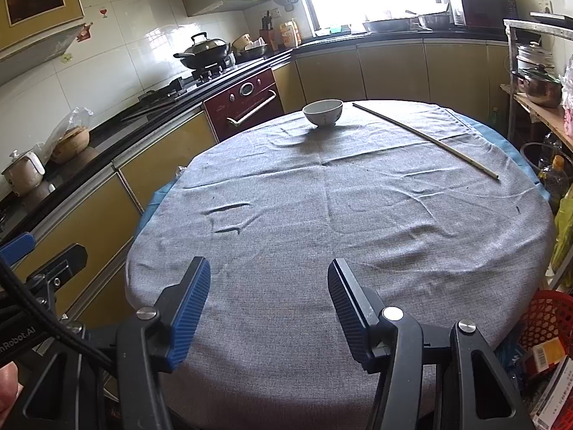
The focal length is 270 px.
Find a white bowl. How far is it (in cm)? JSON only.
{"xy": [323, 113], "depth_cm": 66.6}
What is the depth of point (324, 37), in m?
1.88
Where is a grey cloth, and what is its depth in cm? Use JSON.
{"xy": [348, 225], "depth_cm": 38.2}
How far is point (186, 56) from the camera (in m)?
1.15
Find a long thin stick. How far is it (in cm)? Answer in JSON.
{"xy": [432, 140], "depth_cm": 49.6}
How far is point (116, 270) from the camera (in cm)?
66.0
